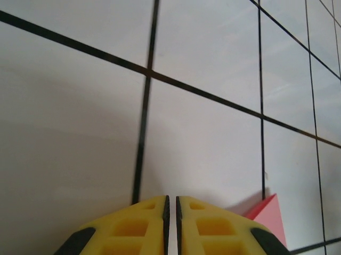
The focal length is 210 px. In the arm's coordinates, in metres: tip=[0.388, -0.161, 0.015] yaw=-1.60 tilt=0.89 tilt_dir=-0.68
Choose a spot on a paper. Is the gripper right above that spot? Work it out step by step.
Paper: pixel (269, 217)
Where the gripper would land: (162, 203)
Error right in the image ≈ 0.083 m
Error up in the image ≈ -0.016 m
Image right, in the arm's axes = (cos(yaw), sin(yaw)) = (cos(-1.60), sin(-1.60)) = (-0.029, -1.000)
Image up, in the arm's axes = (-sin(yaw), cos(yaw)) = (1.000, -0.029)
Move = error right * image right + error up * image up = 0.083 * (-0.029, -1.000) + (-0.016) * (1.000, -0.029) = (-0.018, -0.083) m
Goal = tip + move = (0.388, -0.161) + (-0.018, -0.083) = (0.370, -0.244) m
Length of the move = sqrt((-0.018)^2 + (-0.083)^2) = 0.085 m
Lined up (within 0.02 m)? 0.085 >= 0.02, so no
